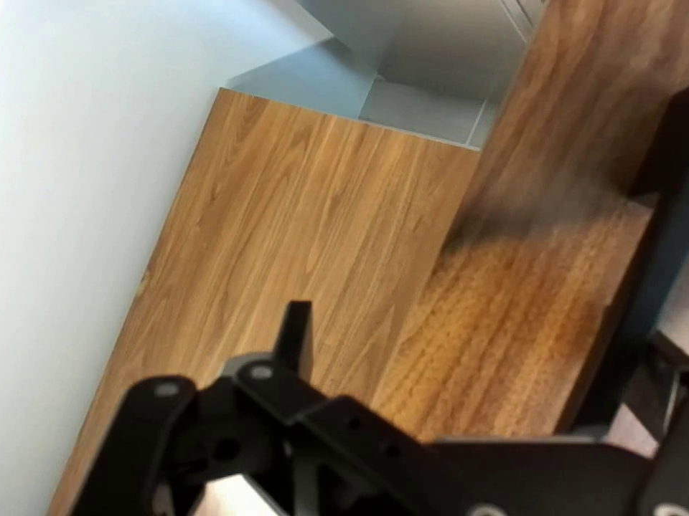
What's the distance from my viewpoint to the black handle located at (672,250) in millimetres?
~137 mm
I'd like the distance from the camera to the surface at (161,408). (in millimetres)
~101 mm
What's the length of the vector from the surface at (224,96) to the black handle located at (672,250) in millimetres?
~813 mm
